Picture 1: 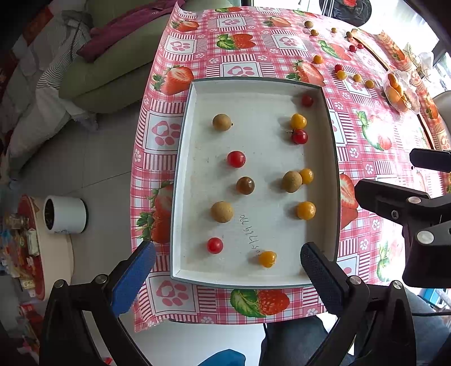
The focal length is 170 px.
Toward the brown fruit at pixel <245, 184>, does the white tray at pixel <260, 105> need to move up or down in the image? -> down
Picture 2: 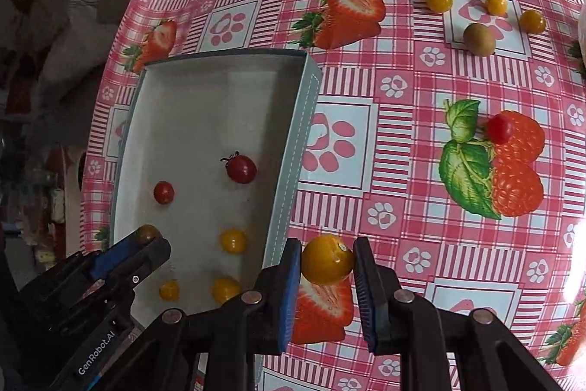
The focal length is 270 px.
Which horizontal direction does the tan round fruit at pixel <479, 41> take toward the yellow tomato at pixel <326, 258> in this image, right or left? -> left
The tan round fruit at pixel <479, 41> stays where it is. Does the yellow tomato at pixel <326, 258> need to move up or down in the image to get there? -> up
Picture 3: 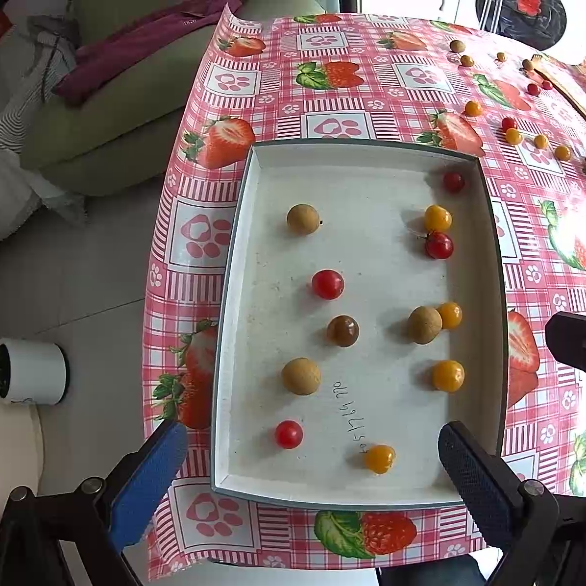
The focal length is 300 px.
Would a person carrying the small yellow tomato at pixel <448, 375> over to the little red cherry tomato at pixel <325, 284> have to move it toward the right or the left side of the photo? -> left
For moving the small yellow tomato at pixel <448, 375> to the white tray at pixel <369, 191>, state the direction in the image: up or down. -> up
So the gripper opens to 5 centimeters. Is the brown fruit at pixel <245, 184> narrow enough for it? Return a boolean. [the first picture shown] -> true
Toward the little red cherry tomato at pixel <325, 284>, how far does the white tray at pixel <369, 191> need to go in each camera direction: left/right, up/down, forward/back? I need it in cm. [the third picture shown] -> left: 4.2 centimeters; down: 9.3 centimeters; back: 3.0 centimeters
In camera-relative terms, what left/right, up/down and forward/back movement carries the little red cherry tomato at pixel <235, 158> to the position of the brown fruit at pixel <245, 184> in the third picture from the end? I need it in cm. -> right: 1.1 centimeters; down: 3.5 centimeters; back: 0.7 centimeters
